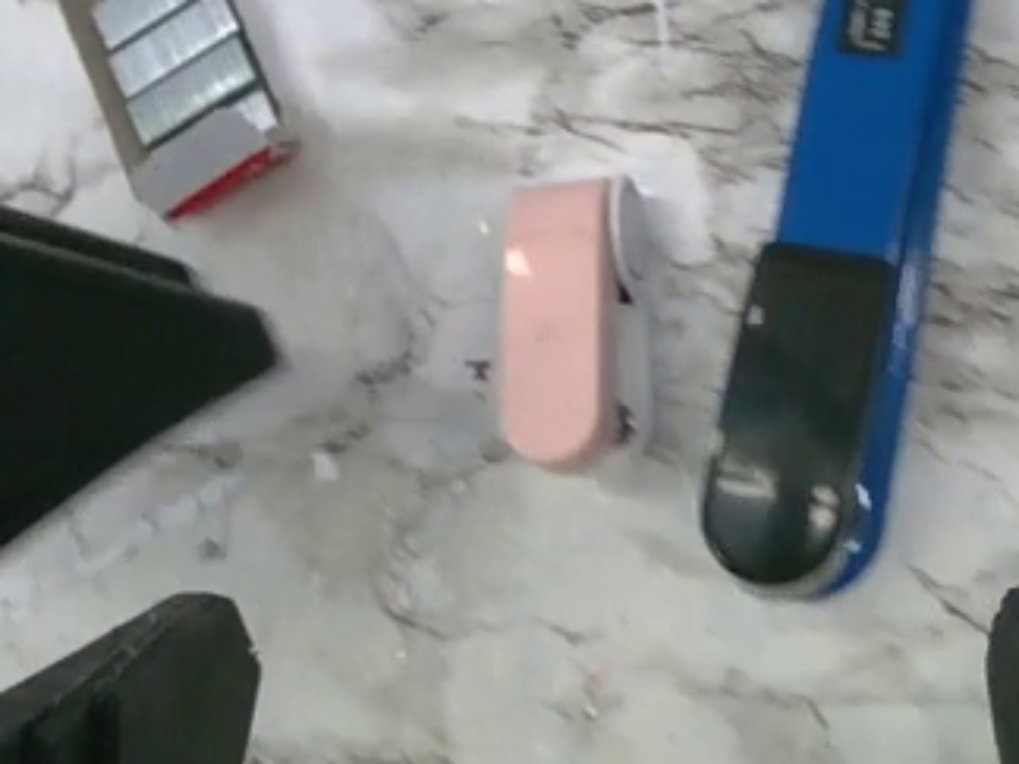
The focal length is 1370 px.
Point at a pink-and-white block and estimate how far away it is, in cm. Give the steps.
Pixel: (561, 319)
Endpoints: (575, 180), (575, 466)
Size in pixels = 466 - 180 = 286 px
True size: about 6.2 cm
Depth = focal length * true size / size in pixels = 1370 * 6.2 / 286 = 29.7 cm
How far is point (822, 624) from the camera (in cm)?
30.8
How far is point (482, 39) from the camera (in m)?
0.324
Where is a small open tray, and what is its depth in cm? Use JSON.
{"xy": [165, 42], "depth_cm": 33.6}
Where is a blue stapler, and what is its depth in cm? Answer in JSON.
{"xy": [860, 224], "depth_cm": 25.7}
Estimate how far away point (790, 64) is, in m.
0.308
